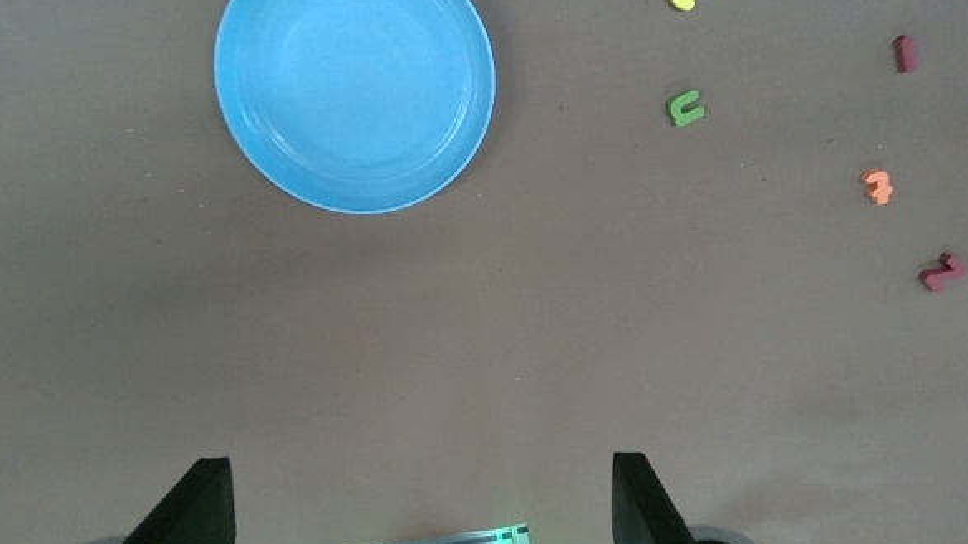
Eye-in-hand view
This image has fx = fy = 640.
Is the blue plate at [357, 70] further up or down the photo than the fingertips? In the photo, the blue plate at [357, 70] appears further up.
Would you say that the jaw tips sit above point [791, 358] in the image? No.
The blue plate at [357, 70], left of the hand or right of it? From what I can see, left.
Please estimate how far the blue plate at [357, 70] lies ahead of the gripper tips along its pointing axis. Around 321mm to go.
